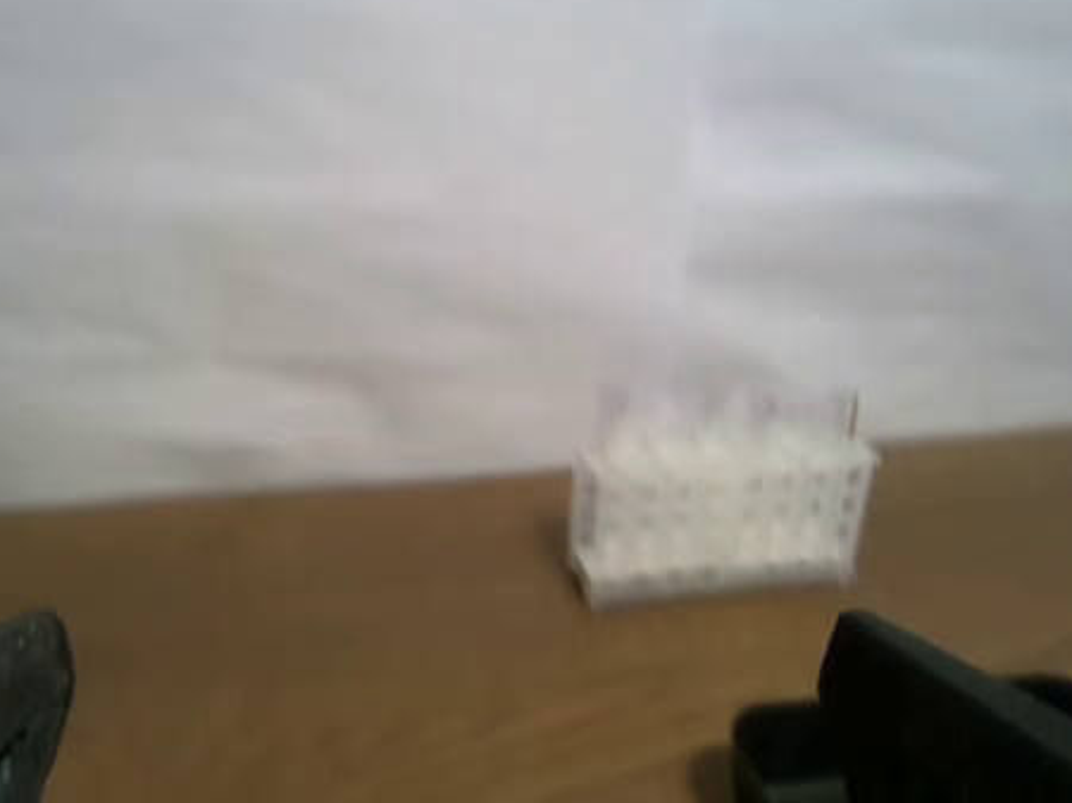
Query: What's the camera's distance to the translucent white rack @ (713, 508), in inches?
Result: 18.1 inches, roughly.
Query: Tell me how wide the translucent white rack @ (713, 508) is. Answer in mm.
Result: I'd estimate 98 millimetres.
